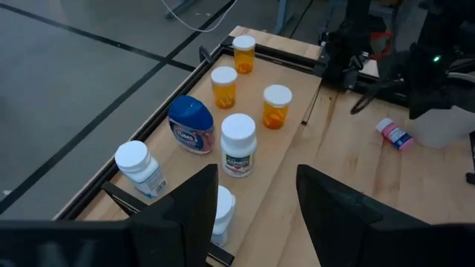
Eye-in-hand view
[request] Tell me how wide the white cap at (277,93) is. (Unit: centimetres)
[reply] about 4.4 centimetres
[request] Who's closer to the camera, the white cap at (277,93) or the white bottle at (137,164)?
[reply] the white bottle
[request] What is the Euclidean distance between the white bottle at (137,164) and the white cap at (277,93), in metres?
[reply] about 0.229 metres
